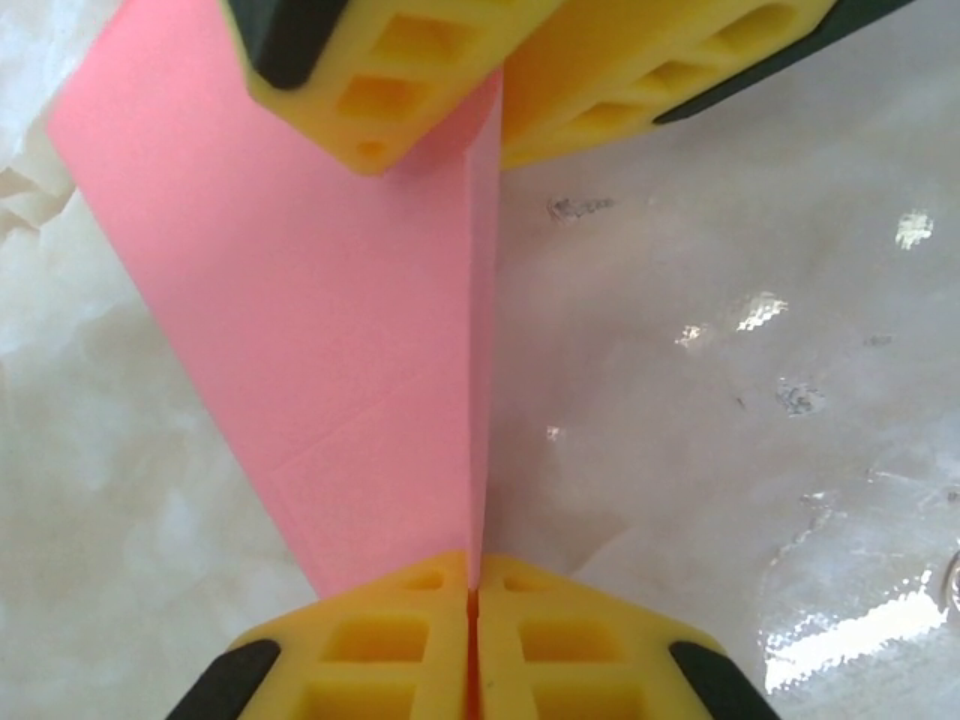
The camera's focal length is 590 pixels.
Question: How far is the pink paper at (318, 296) displaced sideways from the gripper fingers?
Answer: Looks like 33 millimeters left.

Question: I need the approach-axis distance from the fingertips to the pink paper at (318, 296).
Answer: Roughly 47 millimeters.

Question: wrist view, how much up or down to line the jaws with the pink paper at (318, 296)?
Answer: A correction of 31 millimeters up.

